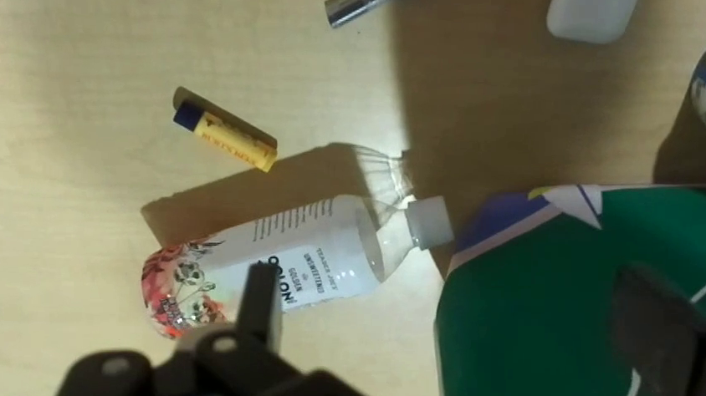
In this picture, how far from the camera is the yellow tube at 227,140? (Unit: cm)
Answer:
About 38.7 centimeters.
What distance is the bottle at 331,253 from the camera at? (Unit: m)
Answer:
About 0.371 meters.
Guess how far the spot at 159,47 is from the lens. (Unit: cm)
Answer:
About 37.6 centimeters.
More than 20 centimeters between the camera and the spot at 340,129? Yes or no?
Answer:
Yes.
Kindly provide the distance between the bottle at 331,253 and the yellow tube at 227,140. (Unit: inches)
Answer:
About 3.8 inches.
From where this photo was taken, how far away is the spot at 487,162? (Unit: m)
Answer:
About 0.407 meters.
